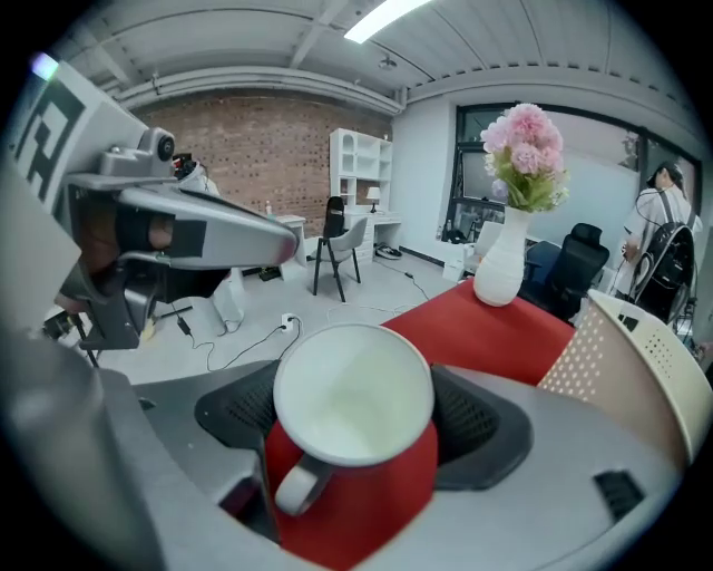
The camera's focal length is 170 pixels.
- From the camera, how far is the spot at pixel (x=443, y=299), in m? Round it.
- Estimated at 0.34 m.
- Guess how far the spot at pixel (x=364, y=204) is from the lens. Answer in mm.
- 2667 mm.
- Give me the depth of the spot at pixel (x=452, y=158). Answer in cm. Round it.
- The camera is 200 cm from the spot at pixel (x=452, y=158).
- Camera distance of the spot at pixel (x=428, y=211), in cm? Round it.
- 243 cm, roughly.
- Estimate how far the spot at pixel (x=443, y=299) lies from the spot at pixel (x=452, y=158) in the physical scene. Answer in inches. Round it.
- 111 in or so.
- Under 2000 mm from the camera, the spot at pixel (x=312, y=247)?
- no
